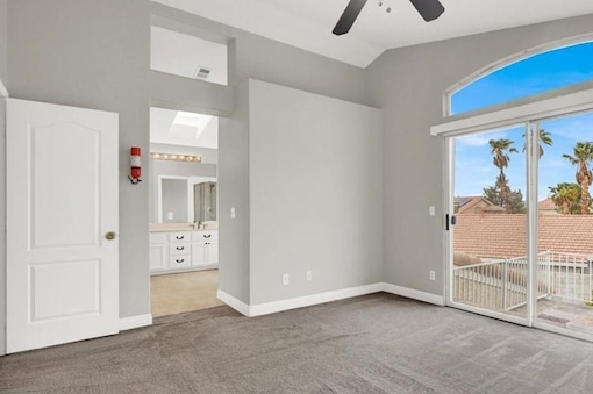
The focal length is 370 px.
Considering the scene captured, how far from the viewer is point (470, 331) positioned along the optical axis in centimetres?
358

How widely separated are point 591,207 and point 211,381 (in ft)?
11.9

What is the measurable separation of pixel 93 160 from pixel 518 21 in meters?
4.45

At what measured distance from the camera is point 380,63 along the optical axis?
17.6ft

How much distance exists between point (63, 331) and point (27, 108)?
2013 millimetres

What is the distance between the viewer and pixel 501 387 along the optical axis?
2457mm

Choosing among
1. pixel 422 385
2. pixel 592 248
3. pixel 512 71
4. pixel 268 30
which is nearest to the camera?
pixel 422 385

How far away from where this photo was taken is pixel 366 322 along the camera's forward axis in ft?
12.9

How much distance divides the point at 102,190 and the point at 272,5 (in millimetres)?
2743

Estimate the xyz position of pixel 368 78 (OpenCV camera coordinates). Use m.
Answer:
(1.10, -1.80, 5.59)

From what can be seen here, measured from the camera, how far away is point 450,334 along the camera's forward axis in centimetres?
353

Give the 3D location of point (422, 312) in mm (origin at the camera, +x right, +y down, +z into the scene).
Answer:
(1513, 1377, 4251)

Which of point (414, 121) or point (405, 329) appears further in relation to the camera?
point (414, 121)

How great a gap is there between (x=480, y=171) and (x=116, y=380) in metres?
4.14

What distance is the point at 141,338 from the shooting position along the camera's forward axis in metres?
3.60

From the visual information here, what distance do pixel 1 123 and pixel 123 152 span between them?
949 mm

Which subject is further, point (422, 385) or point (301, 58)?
point (301, 58)

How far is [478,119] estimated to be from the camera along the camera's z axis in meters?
4.07

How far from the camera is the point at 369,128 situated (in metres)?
5.25

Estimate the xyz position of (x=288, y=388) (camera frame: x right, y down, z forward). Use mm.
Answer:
(-48, 1351, 2556)

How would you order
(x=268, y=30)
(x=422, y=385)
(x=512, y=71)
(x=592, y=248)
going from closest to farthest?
1. (x=422, y=385)
2. (x=592, y=248)
3. (x=512, y=71)
4. (x=268, y=30)

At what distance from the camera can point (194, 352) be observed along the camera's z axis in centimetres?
324

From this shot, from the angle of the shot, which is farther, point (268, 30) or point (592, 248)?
point (268, 30)
